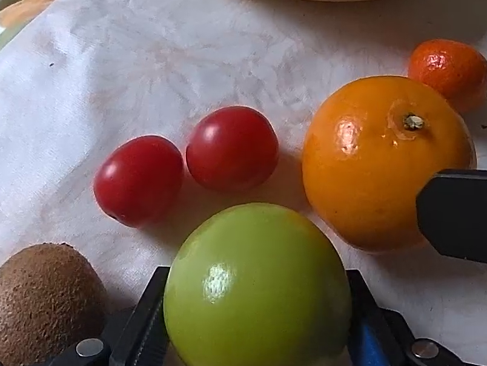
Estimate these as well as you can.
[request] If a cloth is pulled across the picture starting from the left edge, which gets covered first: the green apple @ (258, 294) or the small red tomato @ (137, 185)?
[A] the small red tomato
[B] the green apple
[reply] A
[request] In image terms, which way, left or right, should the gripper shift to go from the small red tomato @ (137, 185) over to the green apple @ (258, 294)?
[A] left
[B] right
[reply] B
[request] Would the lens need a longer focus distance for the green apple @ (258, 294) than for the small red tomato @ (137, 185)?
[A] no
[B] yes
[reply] A
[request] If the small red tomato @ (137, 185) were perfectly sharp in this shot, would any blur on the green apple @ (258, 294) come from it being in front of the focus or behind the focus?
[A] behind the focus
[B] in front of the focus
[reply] B
